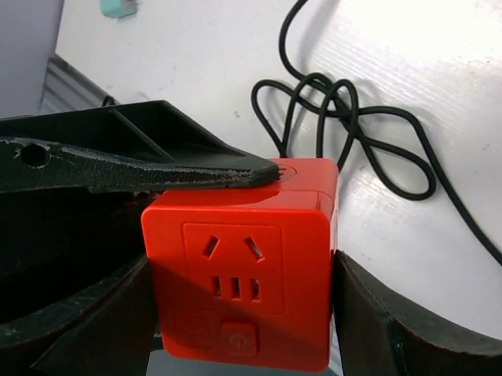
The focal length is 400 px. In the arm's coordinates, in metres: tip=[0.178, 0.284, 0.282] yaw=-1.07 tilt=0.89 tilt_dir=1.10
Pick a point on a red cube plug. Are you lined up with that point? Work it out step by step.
Red cube plug: pixel (242, 258)
Where the gripper would land, going straight down: (424, 189)
Gap right in the image ≈ 0.015 m, ignoring height (the point only appears left of the landing spot because of the viewpoint)
Gap up in the image ≈ 0.008 m, ignoring height (the point only appears below the landing spot because of the viewpoint)
Image right, in the arm's axes = (cos(yaw), sin(yaw)) = (cos(-1.07), sin(-1.07)) = (0.480, -0.877)
Image up, in the arm's axes = (-sin(yaw), cos(yaw)) = (0.877, 0.480)
Move = gap right × image right + gap up × image up = 0.015 × (0.480, -0.877) + 0.008 × (0.877, 0.480) = (0.014, -0.009) m
Target = tip + move = (0.178, 0.284) + (0.014, -0.009) = (0.192, 0.275) m
Length of the move = √(0.014² + (-0.009)²) = 0.017 m
Lined up (within 0.02 m)? 0.017 < 0.02, so yes
